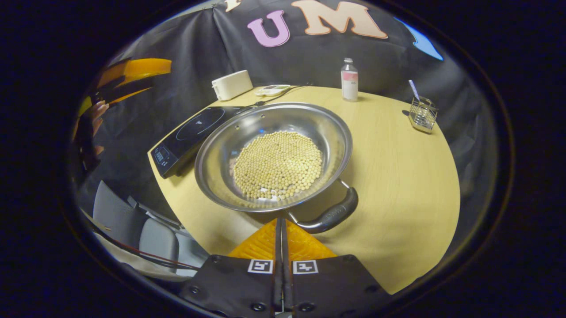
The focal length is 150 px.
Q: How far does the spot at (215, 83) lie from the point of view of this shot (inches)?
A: About 21.4 in.
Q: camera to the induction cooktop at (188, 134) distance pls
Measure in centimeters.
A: About 36.1 cm.
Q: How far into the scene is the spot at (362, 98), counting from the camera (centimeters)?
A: About 45.0 cm.
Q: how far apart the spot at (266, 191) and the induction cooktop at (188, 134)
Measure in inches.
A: About 13.3 in.
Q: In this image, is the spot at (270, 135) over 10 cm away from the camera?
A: Yes.
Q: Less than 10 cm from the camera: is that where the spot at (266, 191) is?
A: No.
